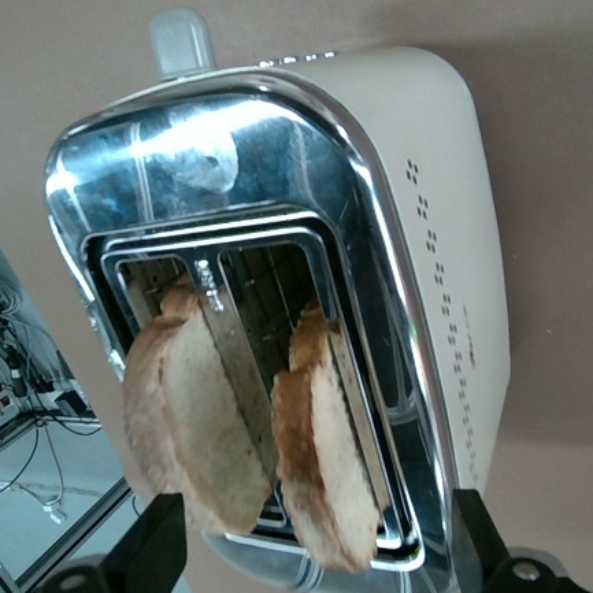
1. closer one? the toaster seen at 286,182 / the bread slice seen at 192,445
Use a full sentence.
Between the toaster seen at 286,182 and the bread slice seen at 192,445, the lens is nearest to the toaster.
2. Length of the straight line joining the toaster seen at 286,182 and the bread slice seen at 192,445? Roughly is fine. Use a full sentence.
The real-world distance between the toaster seen at 286,182 and the bread slice seen at 192,445 is approximately 10cm.
3. How long is it, the bread slice seen at 192,445? Roughly is fine. Use a full sentence.
Measured end to end, the bread slice seen at 192,445 is approximately 9cm.
